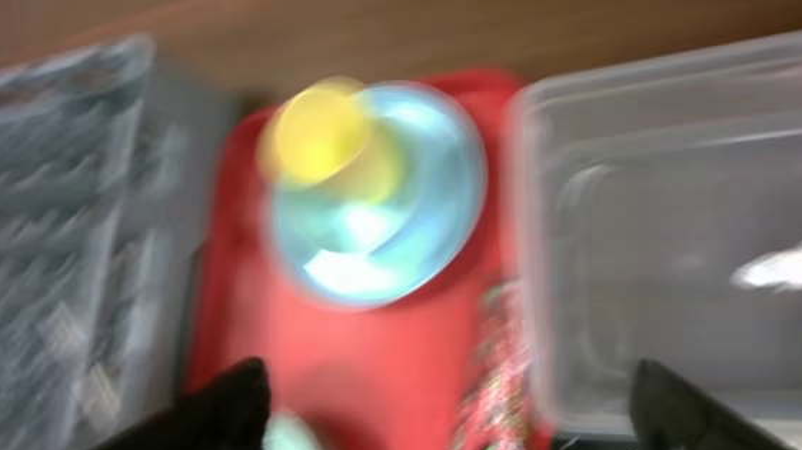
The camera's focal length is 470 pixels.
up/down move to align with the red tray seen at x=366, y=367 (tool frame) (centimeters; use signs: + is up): -18.6
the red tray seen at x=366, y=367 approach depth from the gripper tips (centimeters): 20.0
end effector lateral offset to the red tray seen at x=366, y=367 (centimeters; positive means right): -6.5
